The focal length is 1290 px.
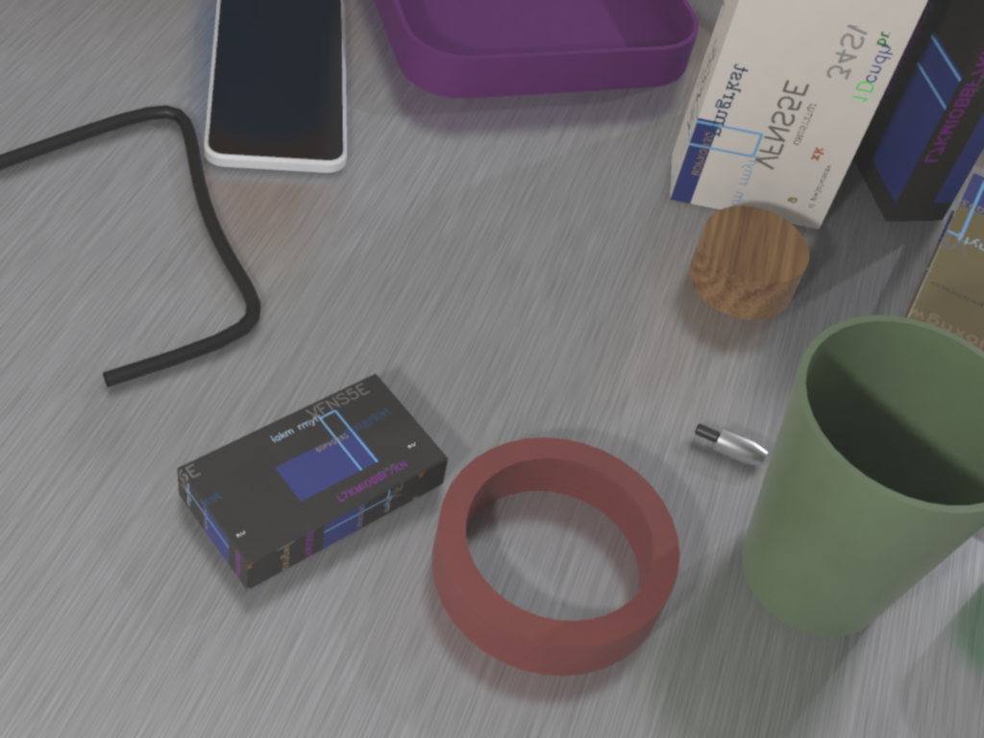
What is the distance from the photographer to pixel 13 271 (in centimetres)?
59.0

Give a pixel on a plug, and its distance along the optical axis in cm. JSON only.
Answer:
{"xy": [733, 445], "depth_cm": 57.5}

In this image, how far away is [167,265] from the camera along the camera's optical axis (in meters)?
0.606

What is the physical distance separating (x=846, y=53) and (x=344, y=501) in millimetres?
319

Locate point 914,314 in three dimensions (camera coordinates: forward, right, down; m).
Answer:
(0.620, 0.203, -0.026)

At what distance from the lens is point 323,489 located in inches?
20.27

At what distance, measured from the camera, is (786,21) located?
0.601m

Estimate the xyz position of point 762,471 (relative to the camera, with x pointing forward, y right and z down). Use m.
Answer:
(0.581, 0.122, 0.046)

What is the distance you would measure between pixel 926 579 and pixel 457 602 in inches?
8.25

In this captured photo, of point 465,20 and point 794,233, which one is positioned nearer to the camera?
point 794,233

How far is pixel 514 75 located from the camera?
2.353ft

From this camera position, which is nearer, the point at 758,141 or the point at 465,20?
the point at 758,141

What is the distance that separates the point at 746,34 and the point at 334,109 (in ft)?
0.716

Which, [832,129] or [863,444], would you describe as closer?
[863,444]

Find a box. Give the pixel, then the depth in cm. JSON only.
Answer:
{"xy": [310, 479], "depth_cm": 51.7}

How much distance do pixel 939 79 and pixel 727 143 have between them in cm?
11.0

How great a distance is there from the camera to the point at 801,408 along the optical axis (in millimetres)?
458

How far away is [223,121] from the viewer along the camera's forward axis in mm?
665

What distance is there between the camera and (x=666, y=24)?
79.2cm
